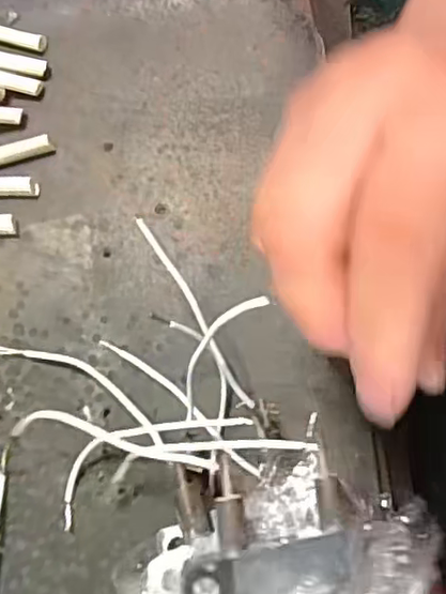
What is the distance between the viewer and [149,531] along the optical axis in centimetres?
24.2

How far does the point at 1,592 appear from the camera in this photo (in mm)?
249

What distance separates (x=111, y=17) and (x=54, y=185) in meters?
0.088

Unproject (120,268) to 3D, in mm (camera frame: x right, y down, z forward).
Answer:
(-40, -14, 263)

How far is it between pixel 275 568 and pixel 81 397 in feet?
0.336

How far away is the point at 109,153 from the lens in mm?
275

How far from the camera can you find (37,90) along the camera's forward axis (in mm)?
283

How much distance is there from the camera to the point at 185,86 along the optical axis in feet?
0.913

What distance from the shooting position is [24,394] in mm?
254

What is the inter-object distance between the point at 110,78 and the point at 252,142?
75 millimetres

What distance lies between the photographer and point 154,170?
10.67 inches

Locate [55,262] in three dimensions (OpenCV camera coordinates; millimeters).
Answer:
(-66, -17, 265)

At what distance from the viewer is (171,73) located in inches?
11.03

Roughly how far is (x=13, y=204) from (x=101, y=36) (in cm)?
8.9

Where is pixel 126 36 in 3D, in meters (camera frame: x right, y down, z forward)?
(-0.046, -0.125, 0.285)

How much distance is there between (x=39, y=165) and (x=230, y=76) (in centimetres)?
9.2

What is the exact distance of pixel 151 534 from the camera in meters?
0.242

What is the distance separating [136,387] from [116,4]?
17.8 cm
